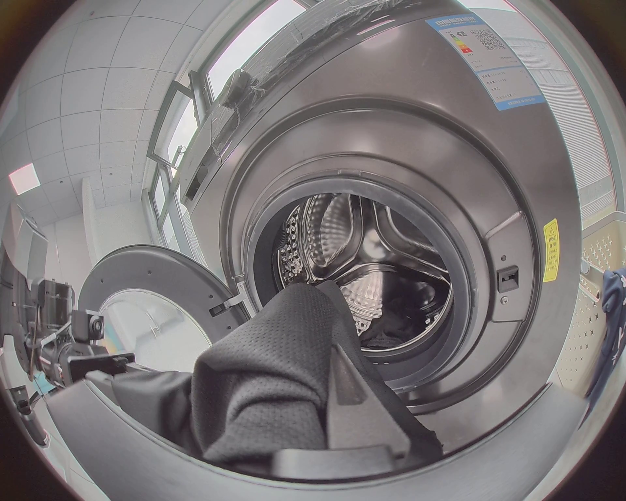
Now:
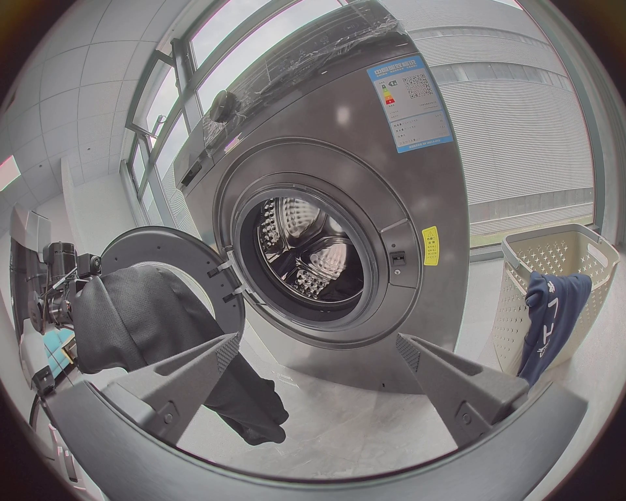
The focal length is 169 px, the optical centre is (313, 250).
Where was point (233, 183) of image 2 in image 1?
[246, 186]
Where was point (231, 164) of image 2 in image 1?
[244, 158]
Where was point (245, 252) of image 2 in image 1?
[261, 284]
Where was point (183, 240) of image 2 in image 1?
[180, 264]
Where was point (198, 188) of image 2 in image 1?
[203, 199]
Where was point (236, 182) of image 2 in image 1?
[249, 184]
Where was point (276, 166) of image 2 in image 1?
[309, 149]
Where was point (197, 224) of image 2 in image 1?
[203, 248]
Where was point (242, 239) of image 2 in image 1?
[257, 265]
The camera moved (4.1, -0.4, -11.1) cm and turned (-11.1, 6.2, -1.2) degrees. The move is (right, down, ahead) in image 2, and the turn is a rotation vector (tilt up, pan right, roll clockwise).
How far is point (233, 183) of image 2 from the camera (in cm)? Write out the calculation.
Match in image 1: (246, 186)
Lens distortion: too large to triangulate
Estimated depth ≈ 30.5 cm
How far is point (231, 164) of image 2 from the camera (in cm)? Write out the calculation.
Match in image 1: (244, 158)
Lens distortion: too large to triangulate
Estimated depth ≈ 27.7 cm
